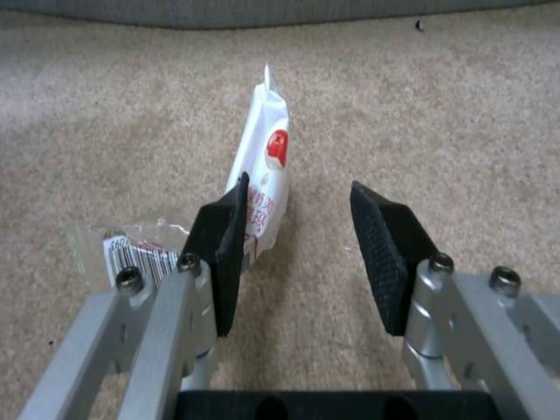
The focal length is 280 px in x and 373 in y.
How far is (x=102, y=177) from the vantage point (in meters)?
0.202

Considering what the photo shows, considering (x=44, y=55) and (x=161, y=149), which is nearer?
(x=161, y=149)

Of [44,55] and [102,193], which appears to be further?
[44,55]

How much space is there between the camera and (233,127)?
23.3cm

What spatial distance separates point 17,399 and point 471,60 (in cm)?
39.4

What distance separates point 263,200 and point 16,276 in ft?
0.500

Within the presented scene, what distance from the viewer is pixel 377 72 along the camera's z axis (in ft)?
0.904

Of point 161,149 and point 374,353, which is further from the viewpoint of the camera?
point 161,149

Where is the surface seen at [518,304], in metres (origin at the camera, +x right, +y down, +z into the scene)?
(0.059, 0.018, 0.070)

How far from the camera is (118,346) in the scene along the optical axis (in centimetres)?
7.0

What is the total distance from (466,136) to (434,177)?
0.172ft

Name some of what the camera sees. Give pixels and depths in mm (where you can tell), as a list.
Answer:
- barcode (137,253)
- red-white packet (263,166): 125 mm
- carpet (443,117): 237 mm

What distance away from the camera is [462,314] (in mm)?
67

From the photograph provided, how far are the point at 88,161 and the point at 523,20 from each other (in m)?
0.469

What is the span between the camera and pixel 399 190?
195mm

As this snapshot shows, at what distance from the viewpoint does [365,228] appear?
11.2cm

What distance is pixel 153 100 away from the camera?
0.254 metres

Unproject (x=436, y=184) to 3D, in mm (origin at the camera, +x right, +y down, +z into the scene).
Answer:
(109, -13, 198)
